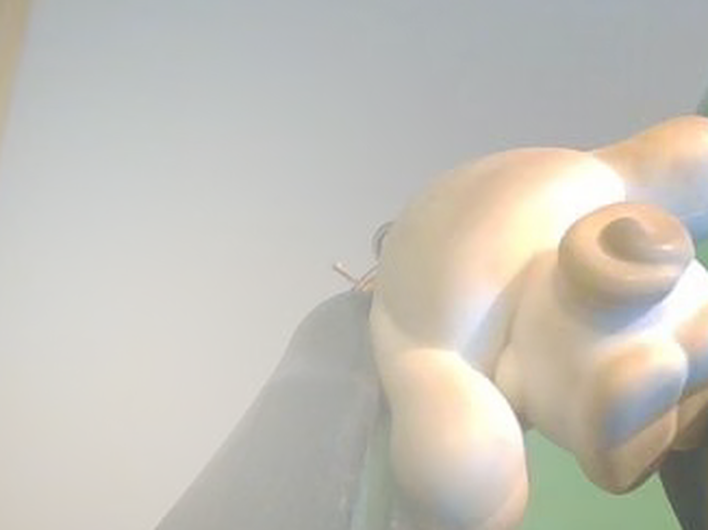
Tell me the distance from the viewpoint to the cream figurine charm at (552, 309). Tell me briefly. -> Looks like 0.08 m.
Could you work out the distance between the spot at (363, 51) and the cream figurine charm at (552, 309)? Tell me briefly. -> Best guess: 0.32 m.
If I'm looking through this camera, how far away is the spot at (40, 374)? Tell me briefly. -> The spot at (40, 374) sits about 0.46 m away.
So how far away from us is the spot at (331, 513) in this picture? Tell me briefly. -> It's roughly 0.07 m from the lens.
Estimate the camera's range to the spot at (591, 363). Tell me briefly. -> The camera is 0.08 m from the spot at (591, 363).
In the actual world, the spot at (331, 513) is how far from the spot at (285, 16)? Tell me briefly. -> Roughly 0.34 m in a straight line.
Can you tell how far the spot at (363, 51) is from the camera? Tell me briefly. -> It's roughly 0.39 m from the lens.
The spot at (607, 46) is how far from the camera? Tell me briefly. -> Approximately 0.38 m.
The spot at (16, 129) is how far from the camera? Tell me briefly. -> Looks like 0.40 m.
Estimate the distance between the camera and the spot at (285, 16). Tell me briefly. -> Close to 0.38 m.
